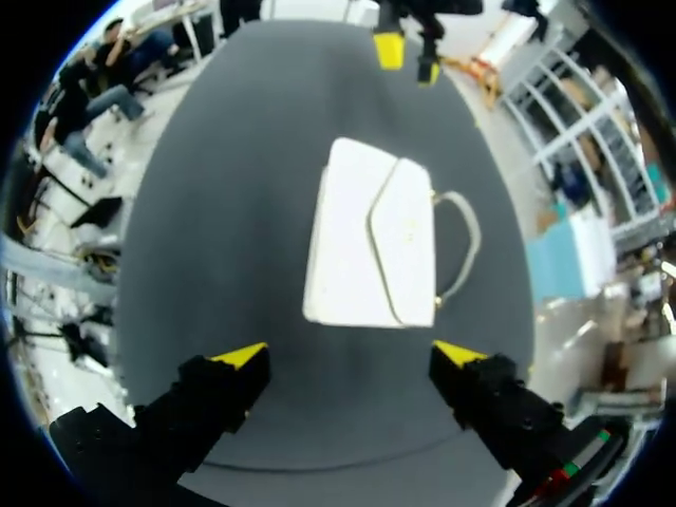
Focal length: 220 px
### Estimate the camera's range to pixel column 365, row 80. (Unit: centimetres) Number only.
36.3

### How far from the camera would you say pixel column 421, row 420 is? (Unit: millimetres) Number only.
239

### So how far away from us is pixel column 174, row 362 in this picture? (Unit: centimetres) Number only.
18.6

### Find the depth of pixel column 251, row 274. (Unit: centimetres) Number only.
23.4

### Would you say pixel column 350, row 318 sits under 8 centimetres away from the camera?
No

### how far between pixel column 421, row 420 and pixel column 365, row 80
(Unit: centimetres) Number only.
61.9

